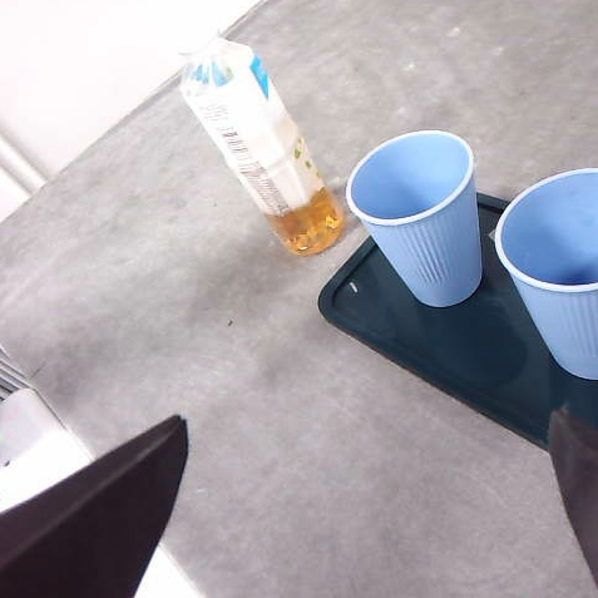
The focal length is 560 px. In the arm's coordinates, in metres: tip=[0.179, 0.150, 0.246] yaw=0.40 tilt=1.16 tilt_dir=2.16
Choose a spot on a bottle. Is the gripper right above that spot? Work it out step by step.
Bottle: at (228, 90)
Where the gripper would land: below the image
Offset right in the image ~ -0.118 m
Offset up in the image ~ 0.301 m
Image right, in the arm's axes = (cos(yaw), sin(yaw)) = (cos(0.40), sin(0.40)) = (0.921, 0.389)
Image up, in the arm's axes = (-sin(yaw), cos(yaw)) = (-0.389, 0.921)
Move = offset right * image right + offset up * image up = -0.118 * (0.921, 0.389) + 0.301 * (-0.389, 0.921) = (-0.226, 0.231) m
Target = tip + move = (0.179, 0.150) + (-0.226, 0.231) = (-0.047, 0.381) m
Distance to move = sqrt((-0.226)**2 + 0.231**2) = 0.323 m
Lined up (within 0.02 m)? 0.323 >= 0.02, so no
